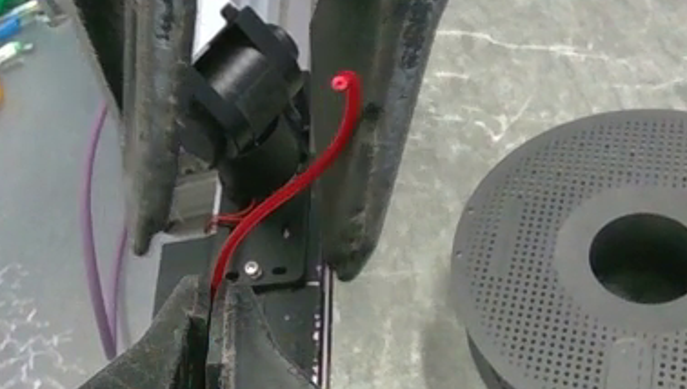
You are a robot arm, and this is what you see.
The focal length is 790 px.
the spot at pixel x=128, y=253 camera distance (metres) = 0.60
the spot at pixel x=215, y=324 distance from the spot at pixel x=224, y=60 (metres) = 0.39
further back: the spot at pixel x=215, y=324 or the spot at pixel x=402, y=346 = spot at pixel x=402, y=346
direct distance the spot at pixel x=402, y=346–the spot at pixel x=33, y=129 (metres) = 0.42
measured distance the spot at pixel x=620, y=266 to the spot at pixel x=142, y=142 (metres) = 0.41
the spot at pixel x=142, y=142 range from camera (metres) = 0.12
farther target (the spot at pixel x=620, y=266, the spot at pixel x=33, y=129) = spot at pixel x=33, y=129
